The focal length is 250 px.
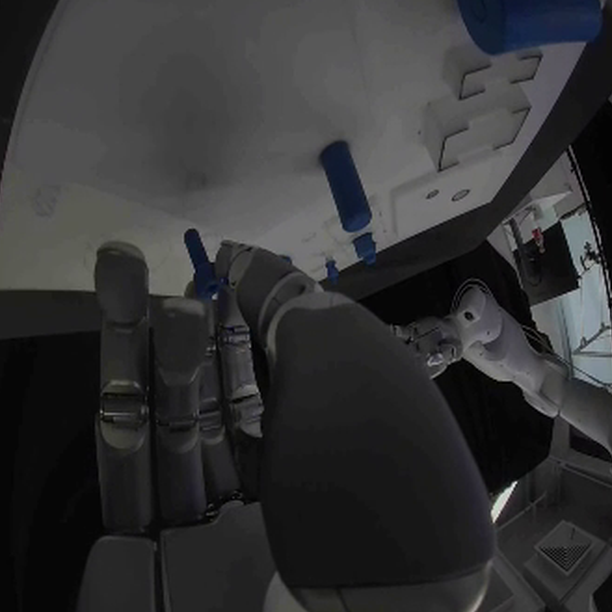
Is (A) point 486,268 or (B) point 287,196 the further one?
(A) point 486,268

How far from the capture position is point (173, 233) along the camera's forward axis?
5.97 inches

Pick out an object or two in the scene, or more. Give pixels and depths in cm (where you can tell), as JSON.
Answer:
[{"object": "thicker blue pin", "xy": [346, 183], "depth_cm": 11.9}, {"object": "small blue peg", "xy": [196, 257]}]

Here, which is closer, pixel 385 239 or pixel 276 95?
pixel 276 95

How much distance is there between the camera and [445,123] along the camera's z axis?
4.93 inches

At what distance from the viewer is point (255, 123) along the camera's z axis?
0.094 meters

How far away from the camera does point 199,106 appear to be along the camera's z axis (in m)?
0.075

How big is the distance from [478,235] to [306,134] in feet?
1.916

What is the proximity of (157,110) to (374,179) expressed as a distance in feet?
0.535

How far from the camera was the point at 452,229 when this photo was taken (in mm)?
402

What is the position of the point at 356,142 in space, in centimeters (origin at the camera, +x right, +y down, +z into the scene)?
(2.8, -7.1, 12.6)

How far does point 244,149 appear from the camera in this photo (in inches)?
4.11

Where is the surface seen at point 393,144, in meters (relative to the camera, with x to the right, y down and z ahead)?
(0.060, -0.090, 0.157)

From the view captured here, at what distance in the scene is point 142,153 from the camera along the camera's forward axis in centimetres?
7.9

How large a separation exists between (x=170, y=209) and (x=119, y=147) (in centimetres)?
4.4

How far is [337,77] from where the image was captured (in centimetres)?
8.6

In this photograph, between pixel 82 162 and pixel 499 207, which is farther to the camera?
pixel 499 207

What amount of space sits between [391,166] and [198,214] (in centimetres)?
14.3
